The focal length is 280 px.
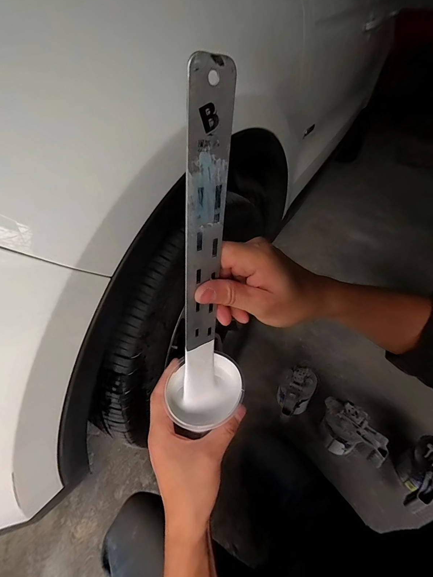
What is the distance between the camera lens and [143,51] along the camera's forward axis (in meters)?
0.575

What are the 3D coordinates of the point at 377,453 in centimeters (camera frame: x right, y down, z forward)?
(42.8, 43.6, 73.9)

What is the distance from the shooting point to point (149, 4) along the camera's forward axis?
1.725ft

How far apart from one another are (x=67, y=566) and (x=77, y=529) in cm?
6.8

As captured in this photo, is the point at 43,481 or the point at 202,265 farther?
the point at 43,481

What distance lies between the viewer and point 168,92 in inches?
25.16

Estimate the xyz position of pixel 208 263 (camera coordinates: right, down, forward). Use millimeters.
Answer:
(-6, -20, 216)

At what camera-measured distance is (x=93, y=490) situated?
0.808 m

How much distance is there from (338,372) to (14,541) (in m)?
1.049

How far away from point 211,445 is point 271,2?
0.820 meters

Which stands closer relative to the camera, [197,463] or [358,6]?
[197,463]

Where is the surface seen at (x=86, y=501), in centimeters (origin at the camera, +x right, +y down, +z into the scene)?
(-35.8, 58.5, 79.0)

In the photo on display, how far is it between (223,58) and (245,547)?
95.2cm

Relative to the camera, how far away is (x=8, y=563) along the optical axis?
0.708 m

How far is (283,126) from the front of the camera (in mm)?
735

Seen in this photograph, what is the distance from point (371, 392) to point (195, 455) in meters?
0.902

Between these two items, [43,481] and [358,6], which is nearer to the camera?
[43,481]

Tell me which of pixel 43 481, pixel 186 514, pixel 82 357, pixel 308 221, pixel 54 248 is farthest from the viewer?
pixel 308 221

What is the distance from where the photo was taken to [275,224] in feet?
3.254

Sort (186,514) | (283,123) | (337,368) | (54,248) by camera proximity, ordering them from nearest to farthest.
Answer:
(186,514) → (54,248) → (283,123) → (337,368)

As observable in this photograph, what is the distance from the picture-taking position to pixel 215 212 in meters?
0.194

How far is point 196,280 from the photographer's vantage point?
0.217 meters

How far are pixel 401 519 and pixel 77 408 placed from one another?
83.7cm
